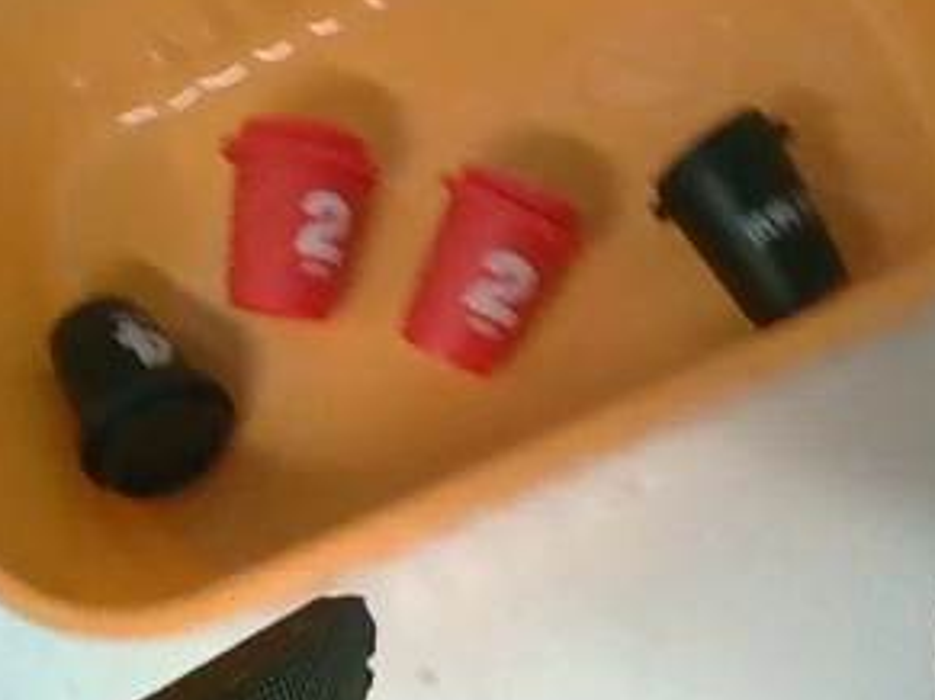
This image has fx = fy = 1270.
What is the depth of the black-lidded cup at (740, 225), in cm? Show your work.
Actual size ~ 2.7 cm
Edges: (695, 248), (807, 192)
Size in pixels = sqrt((807 - 695)**2 + (248 - 192)**2) = 125 px
Depth = focal length * actual size / size in pixels = 1270 * 2.7 / 125 = 27.4 cm
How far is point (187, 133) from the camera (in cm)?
32.6
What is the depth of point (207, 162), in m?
0.324
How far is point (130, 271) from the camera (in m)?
0.321
